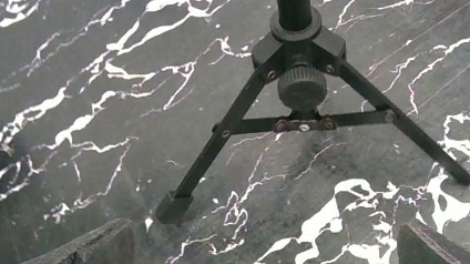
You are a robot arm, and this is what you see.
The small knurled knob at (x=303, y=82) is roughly 2.1cm across.
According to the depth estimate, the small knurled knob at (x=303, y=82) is 20.6cm from the camera.
